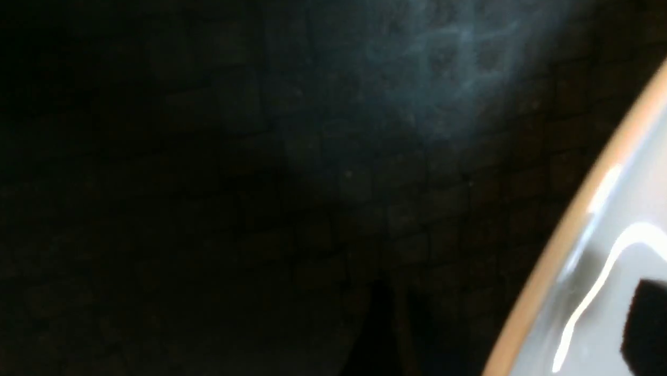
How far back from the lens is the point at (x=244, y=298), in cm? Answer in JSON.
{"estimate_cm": 11.2}
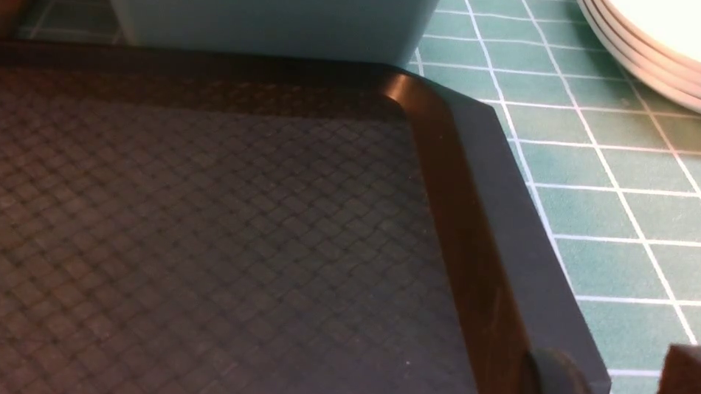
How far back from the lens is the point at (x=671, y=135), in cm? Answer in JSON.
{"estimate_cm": 41.4}
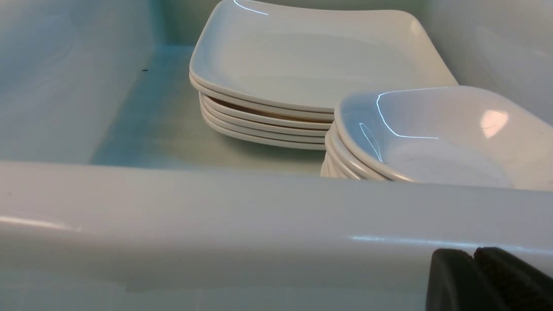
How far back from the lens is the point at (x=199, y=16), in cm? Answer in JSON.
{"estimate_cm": 56.0}
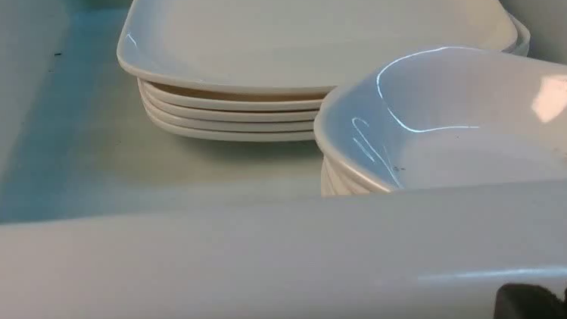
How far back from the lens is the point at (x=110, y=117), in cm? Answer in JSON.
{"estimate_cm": 45.3}
